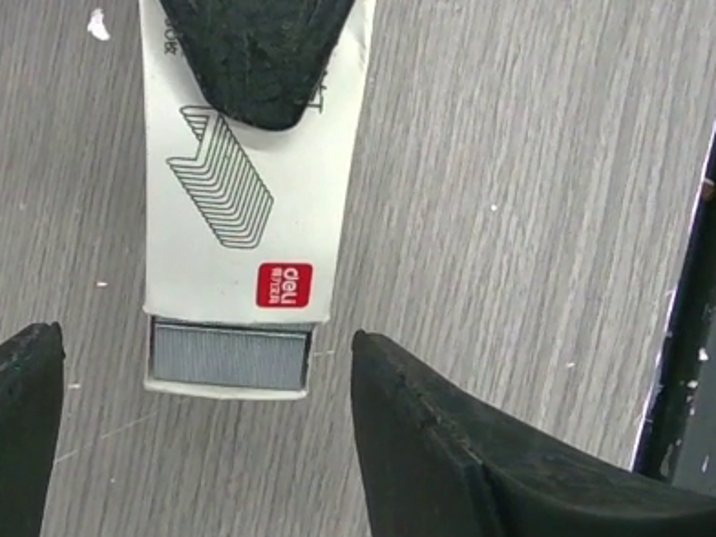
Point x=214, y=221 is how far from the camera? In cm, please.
approximately 11.3 cm
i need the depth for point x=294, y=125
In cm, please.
approximately 10.4 cm
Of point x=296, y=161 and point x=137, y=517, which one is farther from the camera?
point x=137, y=517
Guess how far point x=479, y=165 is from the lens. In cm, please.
approximately 25.0 cm
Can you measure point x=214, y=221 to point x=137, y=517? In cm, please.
approximately 16.9 cm
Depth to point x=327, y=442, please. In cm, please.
approximately 25.2 cm
